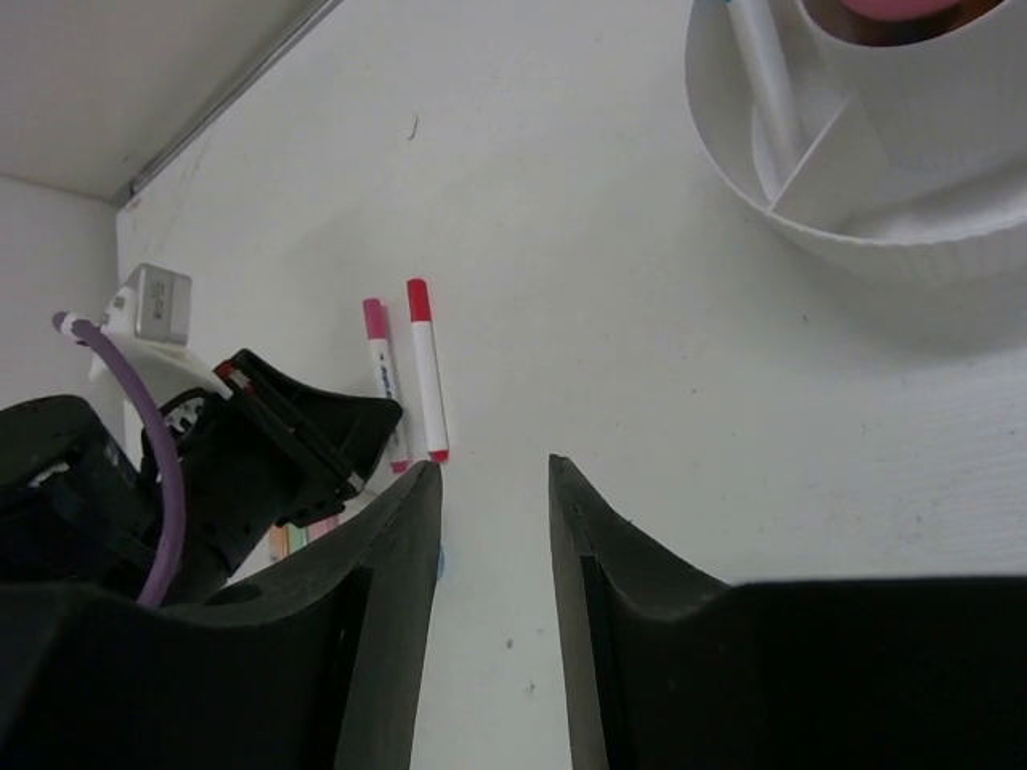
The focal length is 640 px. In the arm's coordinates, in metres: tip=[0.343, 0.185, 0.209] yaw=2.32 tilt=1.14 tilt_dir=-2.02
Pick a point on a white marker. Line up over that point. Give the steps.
White marker: at (437, 437)
Spot straight below the gripper: (755, 471)
Error right in the image ≈ -0.197 m
Error up in the image ≈ 0.025 m
Image right, in the arm's axes = (cos(yaw), sin(yaw)) = (cos(2.32), sin(2.32)) = (-0.681, 0.732)
Image up, in the arm's axes = (-sin(yaw), cos(yaw)) = (-0.732, -0.681)
Move = error right × image right + error up × image up = -0.197 × (-0.681, 0.732) + 0.025 × (-0.732, -0.681) = (0.116, -0.161) m
New position = tip + move = (0.343, 0.185) + (0.116, -0.161) = (0.459, 0.024) m
Distance to move = √(0.116² + (-0.161)²) = 0.198 m
Lined up to begin with (within 0.02 m)? 0.198 ≥ 0.02, so no
